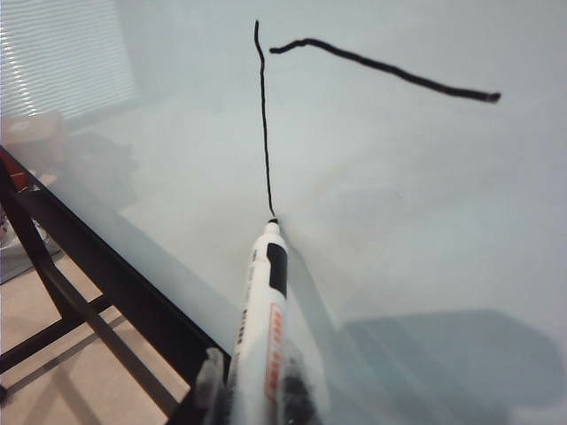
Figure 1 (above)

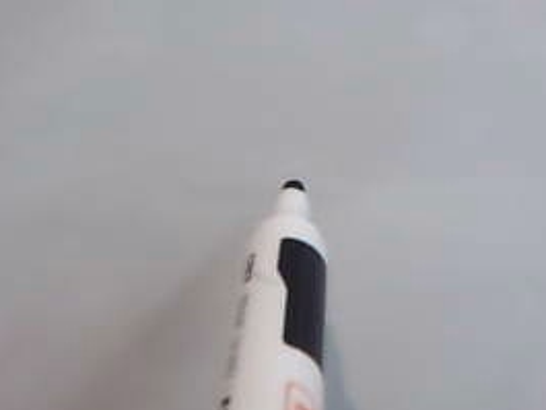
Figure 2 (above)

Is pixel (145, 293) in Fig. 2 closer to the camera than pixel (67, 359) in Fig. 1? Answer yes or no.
yes
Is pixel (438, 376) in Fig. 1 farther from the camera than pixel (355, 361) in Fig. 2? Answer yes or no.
no
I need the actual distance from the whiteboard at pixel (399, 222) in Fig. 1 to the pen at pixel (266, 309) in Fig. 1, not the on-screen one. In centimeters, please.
5.2
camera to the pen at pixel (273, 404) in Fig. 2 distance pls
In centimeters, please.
12.5
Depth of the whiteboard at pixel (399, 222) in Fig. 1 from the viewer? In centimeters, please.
13.4
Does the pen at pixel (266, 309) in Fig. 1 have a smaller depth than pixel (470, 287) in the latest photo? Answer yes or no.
yes
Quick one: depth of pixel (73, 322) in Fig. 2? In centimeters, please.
29.5
